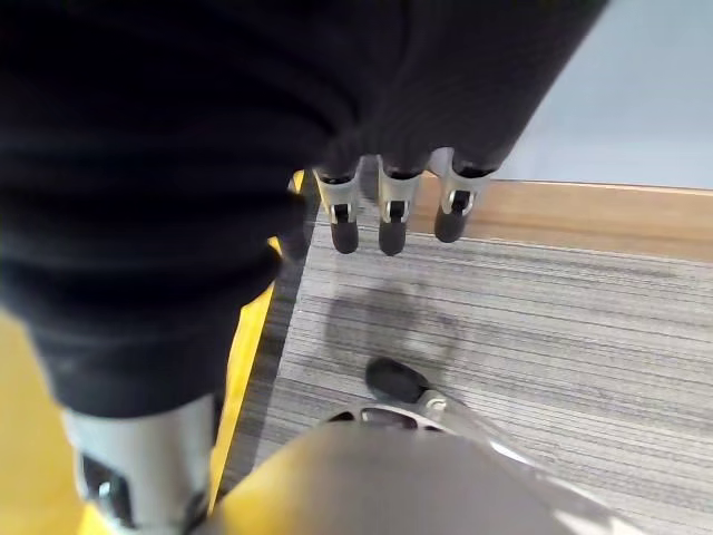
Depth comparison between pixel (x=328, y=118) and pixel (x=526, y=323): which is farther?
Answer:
pixel (x=526, y=323)
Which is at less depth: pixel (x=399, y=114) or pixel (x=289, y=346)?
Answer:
pixel (x=399, y=114)
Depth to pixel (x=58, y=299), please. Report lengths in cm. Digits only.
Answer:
5.5
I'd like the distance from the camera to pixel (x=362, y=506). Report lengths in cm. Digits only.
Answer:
8.9
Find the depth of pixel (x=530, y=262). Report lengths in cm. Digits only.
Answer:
56.1
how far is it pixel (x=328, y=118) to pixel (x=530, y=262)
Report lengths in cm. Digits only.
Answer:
57.6
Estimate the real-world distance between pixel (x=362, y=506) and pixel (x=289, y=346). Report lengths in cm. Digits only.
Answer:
57.2
